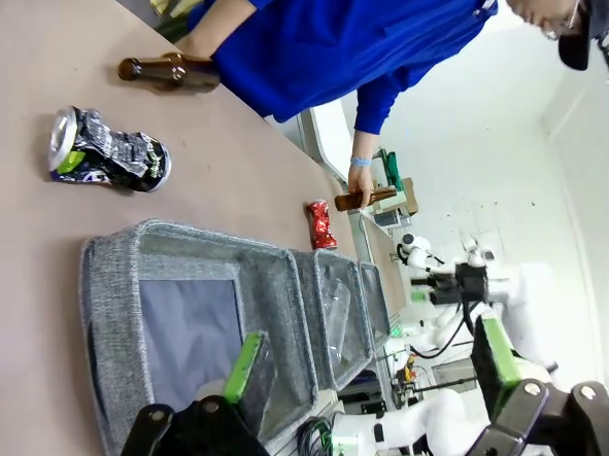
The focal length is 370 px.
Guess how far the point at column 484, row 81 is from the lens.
Close to 267 centimeters.

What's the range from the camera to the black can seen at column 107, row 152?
29 centimeters, roughly.

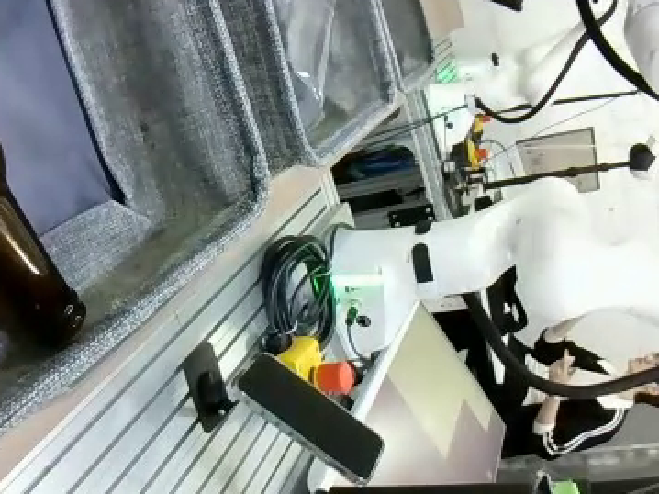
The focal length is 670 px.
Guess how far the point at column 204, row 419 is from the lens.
Close to 67 centimeters.

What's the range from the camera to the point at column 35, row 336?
27 centimeters, roughly.

